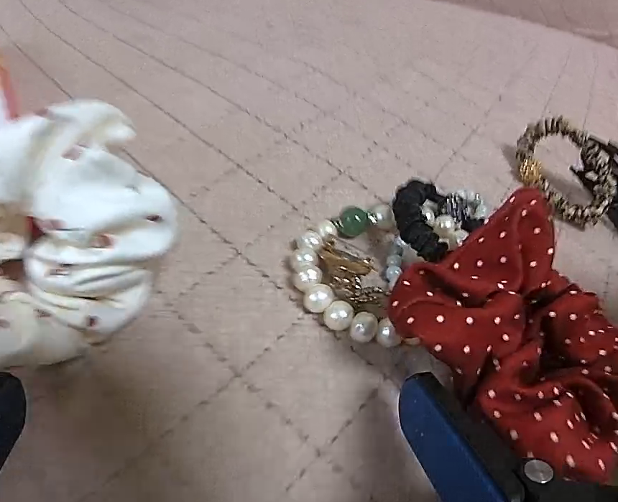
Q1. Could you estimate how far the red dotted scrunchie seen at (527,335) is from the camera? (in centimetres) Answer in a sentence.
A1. Along the camera's viewing axis, the red dotted scrunchie seen at (527,335) is 12.2 centimetres out.

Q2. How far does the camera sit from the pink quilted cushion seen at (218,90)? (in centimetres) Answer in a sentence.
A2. The estimated depth of the pink quilted cushion seen at (218,90) from the camera is 24.9 centimetres.

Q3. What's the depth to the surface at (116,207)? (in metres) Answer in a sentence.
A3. The depth of the surface at (116,207) is 0.112 metres.

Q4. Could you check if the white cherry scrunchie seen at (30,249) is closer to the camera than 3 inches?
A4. nope

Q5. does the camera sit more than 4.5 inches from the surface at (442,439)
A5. nope

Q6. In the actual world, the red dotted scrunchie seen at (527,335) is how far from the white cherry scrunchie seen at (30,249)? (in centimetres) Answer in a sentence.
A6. The straight-line distance between the red dotted scrunchie seen at (527,335) and the white cherry scrunchie seen at (30,249) is 15.3 centimetres.

